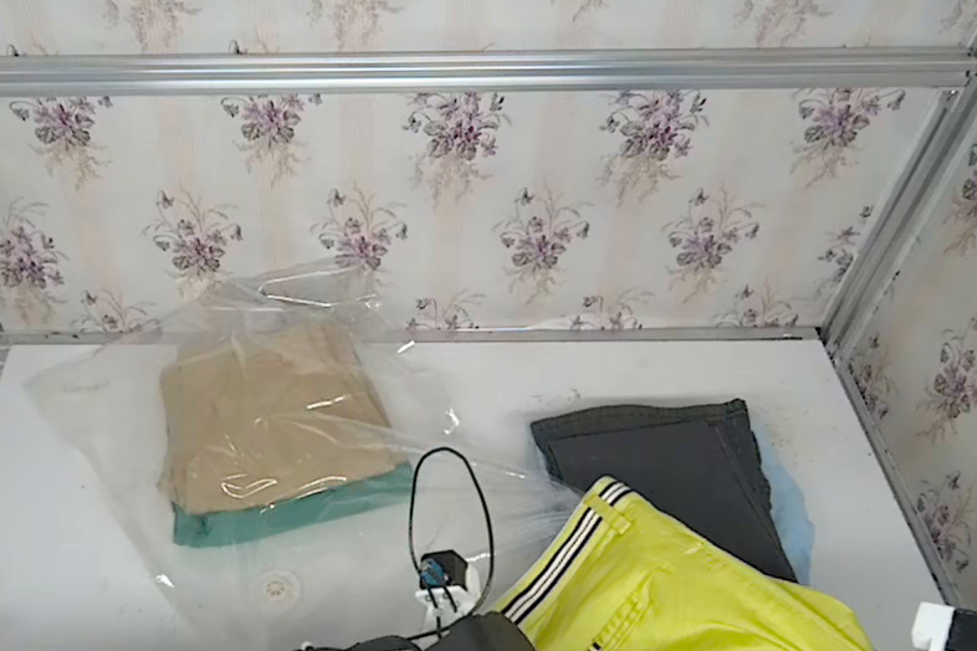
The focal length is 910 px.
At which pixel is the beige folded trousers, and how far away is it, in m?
(276, 414), 1.003 m
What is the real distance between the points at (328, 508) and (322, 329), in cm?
26.5
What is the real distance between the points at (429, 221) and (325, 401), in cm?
29.1
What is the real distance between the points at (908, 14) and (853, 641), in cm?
69.9
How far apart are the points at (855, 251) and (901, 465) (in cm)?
28.2
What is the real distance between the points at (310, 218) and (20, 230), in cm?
36.3
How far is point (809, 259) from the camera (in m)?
1.20
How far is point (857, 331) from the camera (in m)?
1.24
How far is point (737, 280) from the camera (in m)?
1.22
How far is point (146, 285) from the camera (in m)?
1.20
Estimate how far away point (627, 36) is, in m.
0.97
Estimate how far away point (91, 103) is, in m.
1.02
